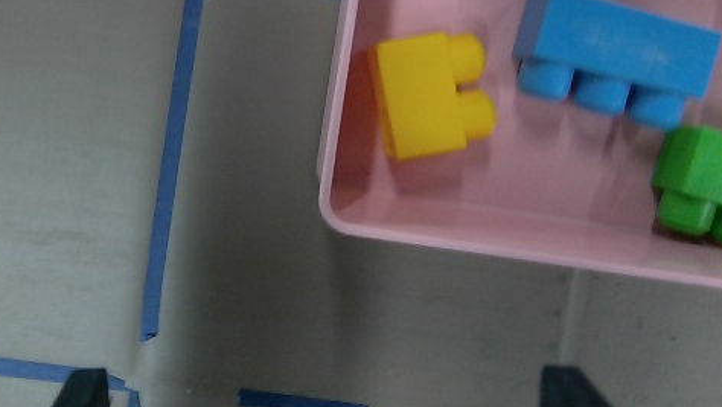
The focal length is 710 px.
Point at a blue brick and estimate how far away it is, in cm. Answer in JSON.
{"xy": [629, 58], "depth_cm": 36.8}
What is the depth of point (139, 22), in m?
0.39
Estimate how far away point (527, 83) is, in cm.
37.8
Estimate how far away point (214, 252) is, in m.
0.40
